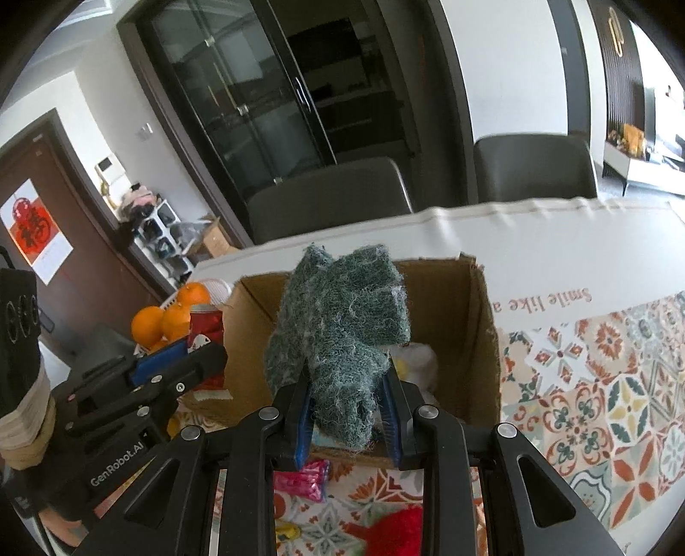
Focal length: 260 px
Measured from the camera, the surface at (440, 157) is 1.311 meters away.
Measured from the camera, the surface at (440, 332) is 0.262 meters away.
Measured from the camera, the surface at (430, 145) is 1.275 meters away.
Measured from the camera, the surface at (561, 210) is 0.384 meters away.
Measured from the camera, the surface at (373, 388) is 0.092 meters away.
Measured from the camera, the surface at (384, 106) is 2.403 meters away.
